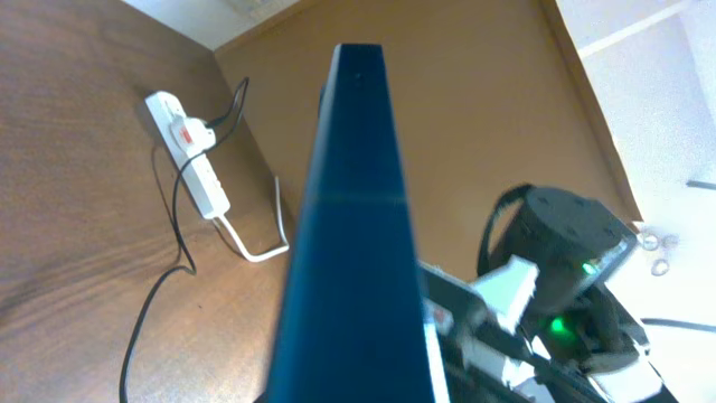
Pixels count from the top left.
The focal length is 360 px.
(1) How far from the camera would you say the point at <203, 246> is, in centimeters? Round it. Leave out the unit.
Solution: 53
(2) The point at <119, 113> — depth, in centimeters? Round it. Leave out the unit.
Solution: 48
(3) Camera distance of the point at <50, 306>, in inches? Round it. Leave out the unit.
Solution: 12
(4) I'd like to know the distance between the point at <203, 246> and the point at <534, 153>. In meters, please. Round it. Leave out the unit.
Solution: 0.76
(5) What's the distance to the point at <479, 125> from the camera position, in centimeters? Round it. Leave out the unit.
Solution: 87
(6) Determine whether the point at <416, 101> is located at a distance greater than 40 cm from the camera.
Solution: yes
